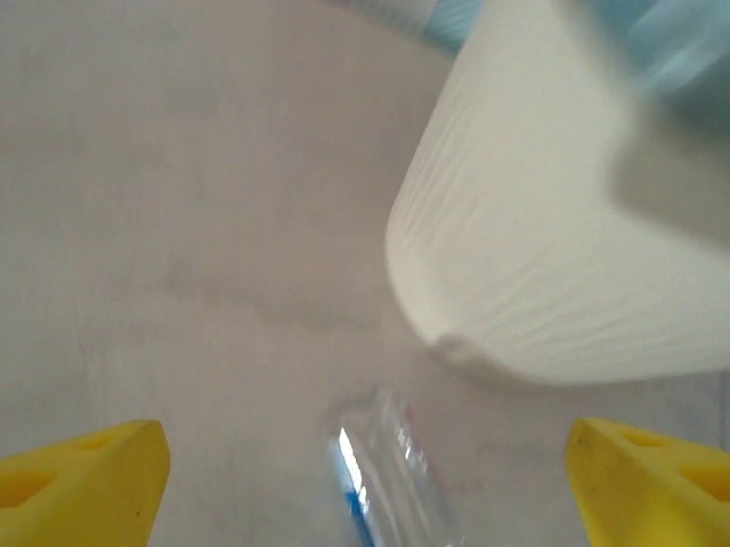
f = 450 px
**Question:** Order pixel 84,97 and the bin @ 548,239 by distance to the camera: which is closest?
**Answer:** The bin @ 548,239.

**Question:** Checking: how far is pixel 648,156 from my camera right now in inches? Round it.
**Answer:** 5 inches.

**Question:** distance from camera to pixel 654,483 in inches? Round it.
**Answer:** 3 inches.

